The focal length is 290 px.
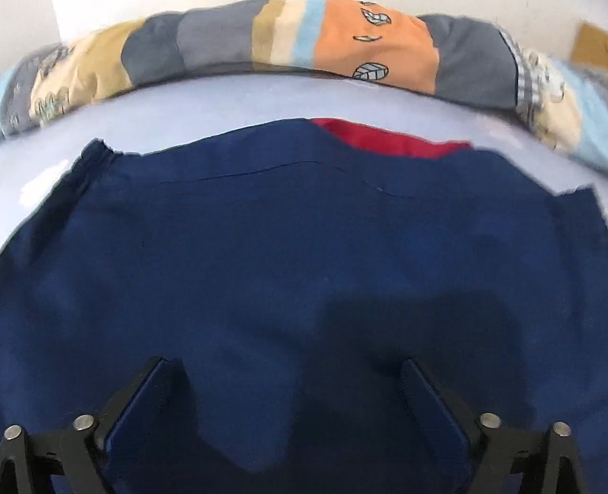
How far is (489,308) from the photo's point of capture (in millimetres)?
108

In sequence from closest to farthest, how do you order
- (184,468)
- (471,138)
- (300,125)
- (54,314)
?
(184,468) → (54,314) → (300,125) → (471,138)

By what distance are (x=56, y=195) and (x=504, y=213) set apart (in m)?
0.289

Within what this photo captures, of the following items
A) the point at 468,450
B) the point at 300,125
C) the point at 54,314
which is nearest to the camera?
the point at 468,450

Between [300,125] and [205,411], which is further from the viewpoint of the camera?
[300,125]

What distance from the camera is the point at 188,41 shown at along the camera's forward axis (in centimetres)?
32.3

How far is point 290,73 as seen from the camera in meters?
0.381

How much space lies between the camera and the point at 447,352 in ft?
0.323

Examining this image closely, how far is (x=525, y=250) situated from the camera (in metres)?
0.123

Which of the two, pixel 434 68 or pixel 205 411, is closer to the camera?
pixel 205 411

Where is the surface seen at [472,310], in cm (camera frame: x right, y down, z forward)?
(7.3, 2.5, 10.8)

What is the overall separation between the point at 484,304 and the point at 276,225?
0.334 ft

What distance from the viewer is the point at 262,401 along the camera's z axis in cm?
9.0

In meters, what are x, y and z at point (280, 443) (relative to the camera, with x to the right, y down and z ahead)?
(-0.007, 0.066, 0.082)

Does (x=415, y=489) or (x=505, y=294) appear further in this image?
(x=505, y=294)

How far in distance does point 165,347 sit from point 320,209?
93mm

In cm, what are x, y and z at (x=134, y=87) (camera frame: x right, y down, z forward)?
(-29.1, -29.5, 39.7)

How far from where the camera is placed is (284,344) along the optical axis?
0.102 metres

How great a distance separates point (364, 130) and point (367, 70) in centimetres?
21.5

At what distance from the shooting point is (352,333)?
0.105m

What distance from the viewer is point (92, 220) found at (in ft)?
0.471

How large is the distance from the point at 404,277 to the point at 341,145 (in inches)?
3.66

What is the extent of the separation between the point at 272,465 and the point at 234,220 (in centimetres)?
10.7
